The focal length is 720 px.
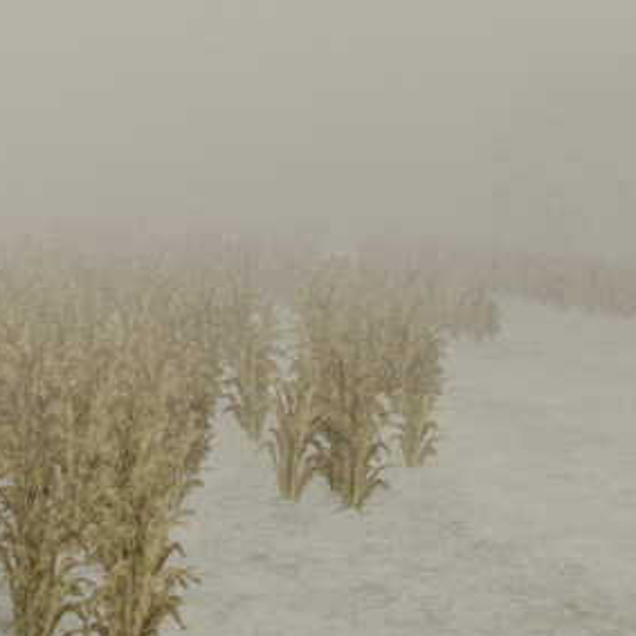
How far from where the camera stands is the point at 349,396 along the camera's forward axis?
9.14 meters

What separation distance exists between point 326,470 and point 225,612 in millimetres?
2754

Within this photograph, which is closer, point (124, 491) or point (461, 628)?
point (124, 491)

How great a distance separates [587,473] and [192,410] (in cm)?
620

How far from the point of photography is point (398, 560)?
8.59 m

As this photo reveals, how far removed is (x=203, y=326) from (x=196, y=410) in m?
4.18

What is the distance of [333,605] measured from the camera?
7567 mm

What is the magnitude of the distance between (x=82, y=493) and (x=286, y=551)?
7.73ft

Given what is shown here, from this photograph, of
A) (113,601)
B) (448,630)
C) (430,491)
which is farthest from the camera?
(430,491)

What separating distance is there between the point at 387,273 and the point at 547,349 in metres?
6.44

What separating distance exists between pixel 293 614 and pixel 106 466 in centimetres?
226

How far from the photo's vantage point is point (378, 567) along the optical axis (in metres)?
8.39

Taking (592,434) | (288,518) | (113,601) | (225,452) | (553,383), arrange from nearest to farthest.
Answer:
1. (113,601)
2. (288,518)
3. (225,452)
4. (592,434)
5. (553,383)

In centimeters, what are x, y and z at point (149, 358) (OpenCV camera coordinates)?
(-285, 60, 1220)

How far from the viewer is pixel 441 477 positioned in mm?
11135

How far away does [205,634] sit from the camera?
6.86 meters

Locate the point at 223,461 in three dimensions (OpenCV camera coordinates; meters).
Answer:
(-1.41, 2.01, 10.96)

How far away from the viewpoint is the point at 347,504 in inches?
367

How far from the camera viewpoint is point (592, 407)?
610 inches

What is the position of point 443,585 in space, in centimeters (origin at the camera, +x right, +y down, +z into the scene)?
(128, 269, 818)

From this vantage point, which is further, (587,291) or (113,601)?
(587,291)

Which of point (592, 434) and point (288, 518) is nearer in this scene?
point (288, 518)
